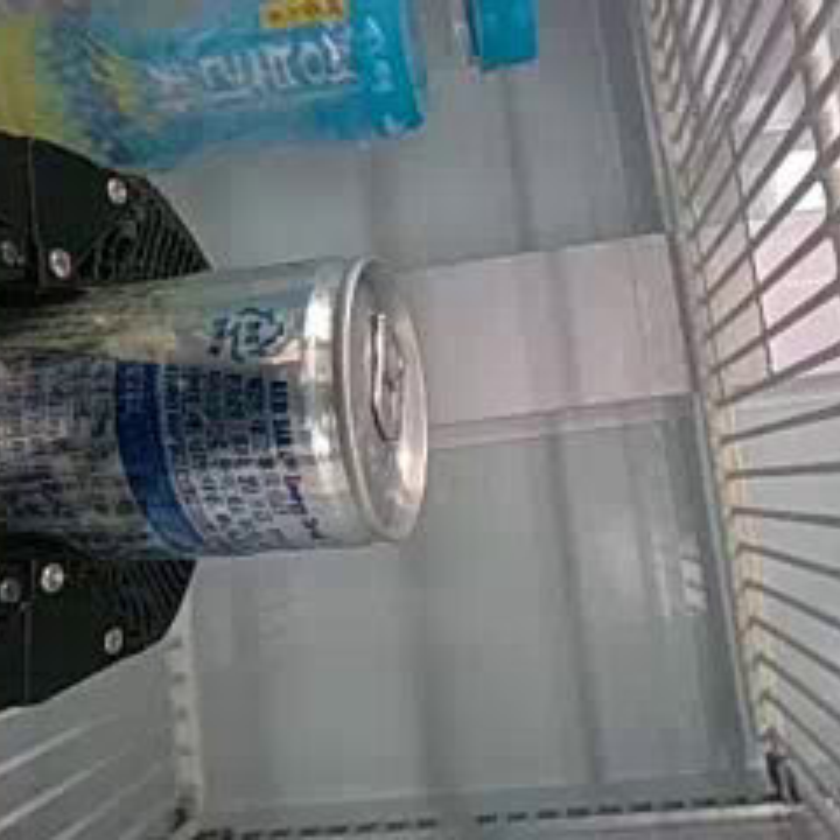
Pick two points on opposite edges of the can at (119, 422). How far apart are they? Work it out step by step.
Real size ≈ 5.0 cm
Edges: (108, 293), (131, 558)
Apparent size = √((131 - 108)² + (558 - 293)²) = 266 px
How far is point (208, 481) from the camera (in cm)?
13.1
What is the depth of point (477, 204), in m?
0.42
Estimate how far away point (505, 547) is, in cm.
39.3
